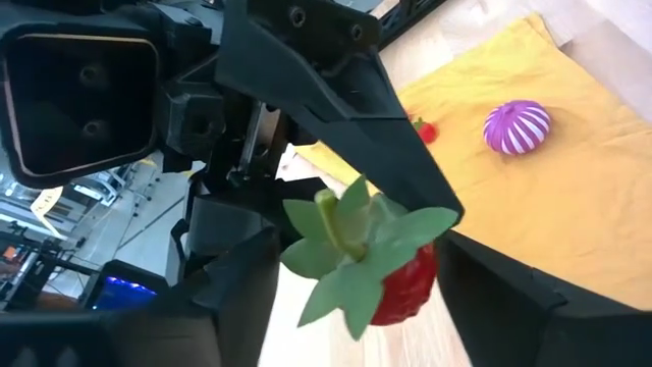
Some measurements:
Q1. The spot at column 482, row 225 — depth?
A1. Depth: 30.5 cm.

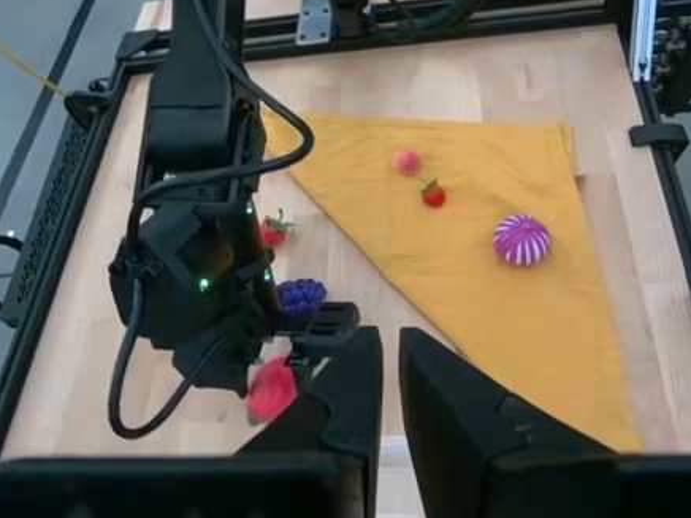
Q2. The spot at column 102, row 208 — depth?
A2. Depth: 69.1 cm.

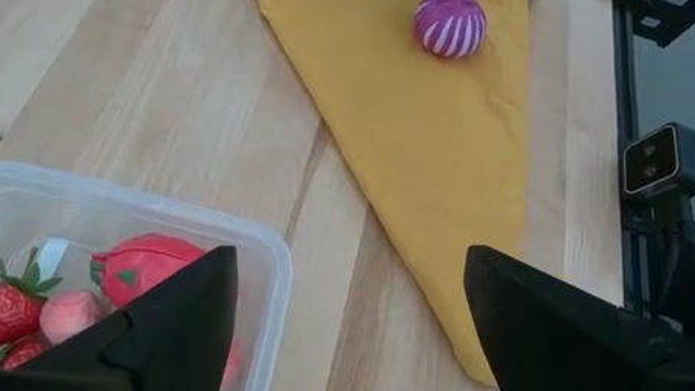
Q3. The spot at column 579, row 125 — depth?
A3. Depth: 40.4 cm.

